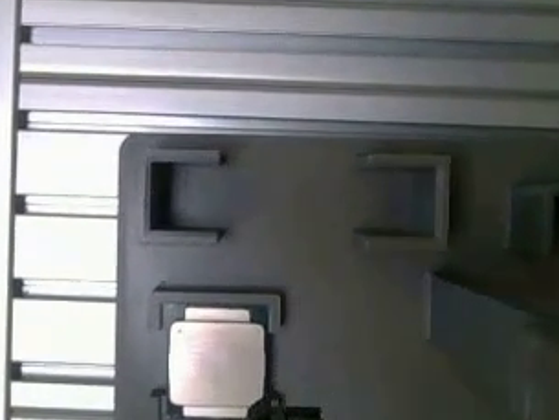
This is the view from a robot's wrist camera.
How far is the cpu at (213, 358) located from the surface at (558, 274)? roughly 0.162 m
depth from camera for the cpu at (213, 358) About 0.317 m.
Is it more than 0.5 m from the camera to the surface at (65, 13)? No.
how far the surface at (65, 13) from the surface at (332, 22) Roughly 0.124 m.
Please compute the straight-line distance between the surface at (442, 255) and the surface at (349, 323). I get 0.053 m.
